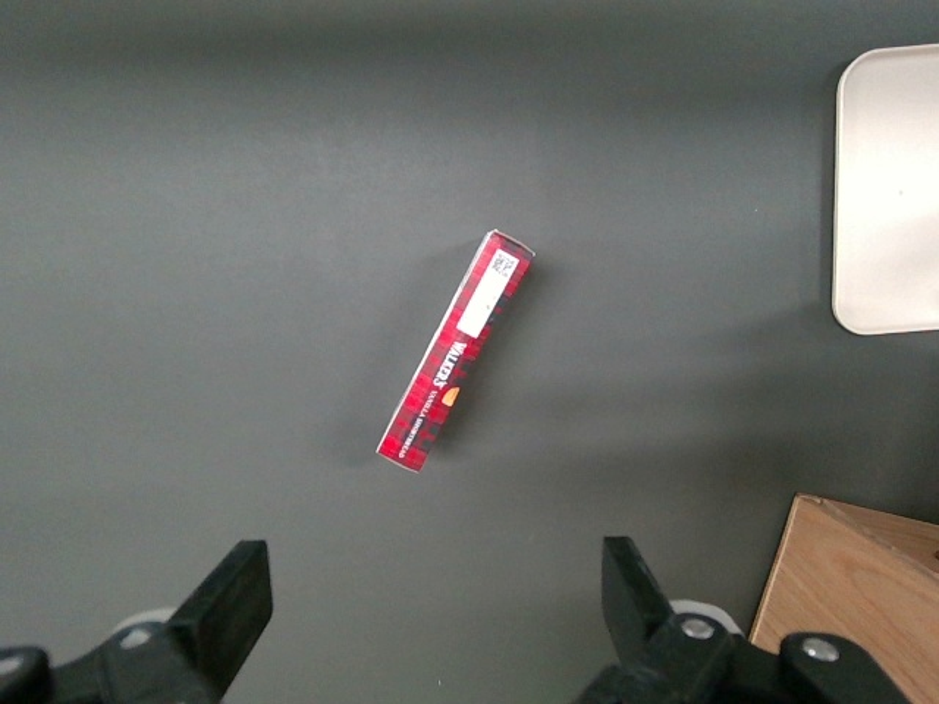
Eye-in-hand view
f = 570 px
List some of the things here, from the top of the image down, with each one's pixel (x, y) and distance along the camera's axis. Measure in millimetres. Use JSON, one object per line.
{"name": "white plastic tray", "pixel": [886, 251], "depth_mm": 548}
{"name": "red plaid box", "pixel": [499, 264], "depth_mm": 460}

